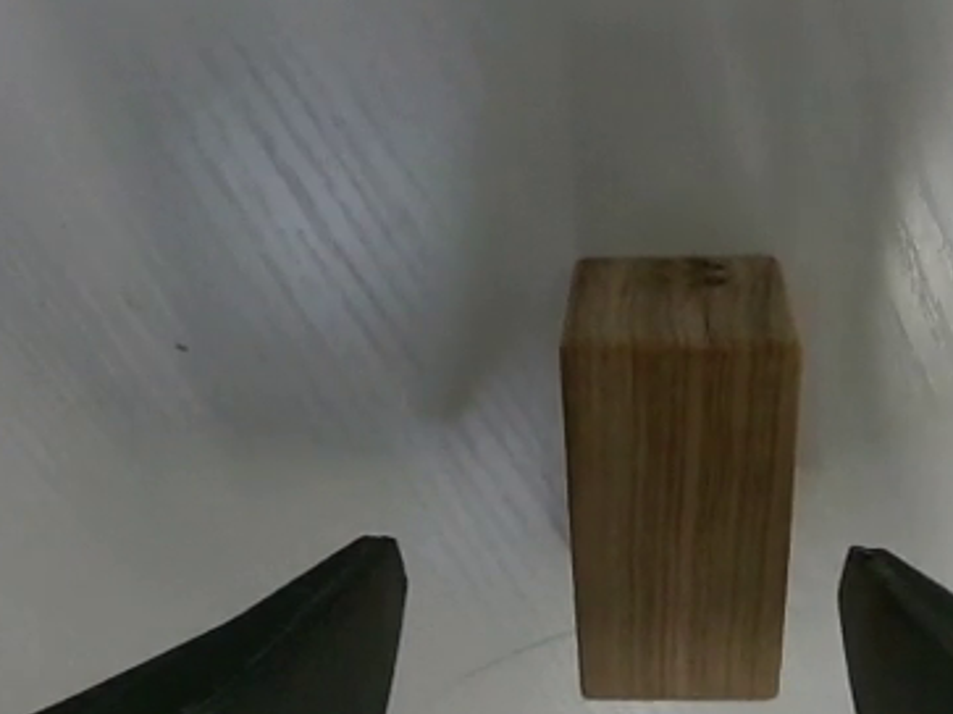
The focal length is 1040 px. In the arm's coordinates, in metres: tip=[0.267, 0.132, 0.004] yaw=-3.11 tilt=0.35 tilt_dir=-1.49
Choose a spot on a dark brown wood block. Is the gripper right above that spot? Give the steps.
Dark brown wood block: pixel (678, 353)
Going straight down, the gripper lands at: (611, 580)
Offset right in the image ≈ 0.009 m
Offset up in the image ≈ 0.039 m
Image right, in the arm's axes = (cos(yaw), sin(yaw)) = (cos(-3.11), sin(-3.11)) = (-1.000, -0.032)
Image up, in the arm's axes = (-sin(yaw), cos(yaw)) = (0.032, -1.000)
Move = offset right × image right + offset up × image up = 0.009 × (-1.000, -0.032) + 0.039 × (0.032, -1.000) = (-0.008, -0.039) m
Target = tip + move = (0.267, 0.132) + (-0.008, -0.039) = (0.259, 0.093) m
Length of the move = √((-0.008)² + (-0.039)²) = 0.040 m
Lined up (within 0.02 m)? 0.040 ≥ 0.02, so no
